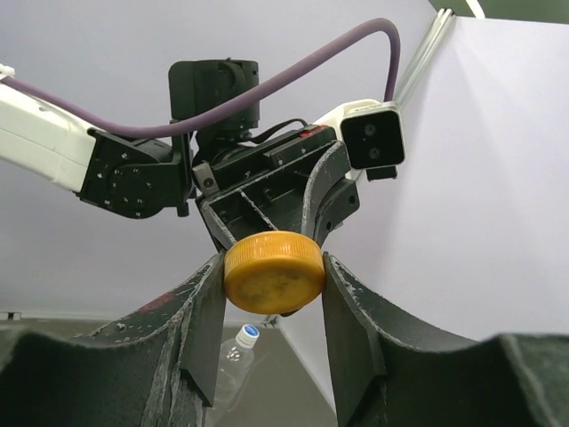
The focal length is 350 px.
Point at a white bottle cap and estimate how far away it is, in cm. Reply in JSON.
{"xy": [247, 335], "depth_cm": 54.9}
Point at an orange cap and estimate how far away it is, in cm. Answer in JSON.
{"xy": [273, 267], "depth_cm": 11.8}
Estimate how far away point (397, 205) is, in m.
0.85
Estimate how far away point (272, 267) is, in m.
0.12
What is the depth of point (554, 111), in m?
0.64
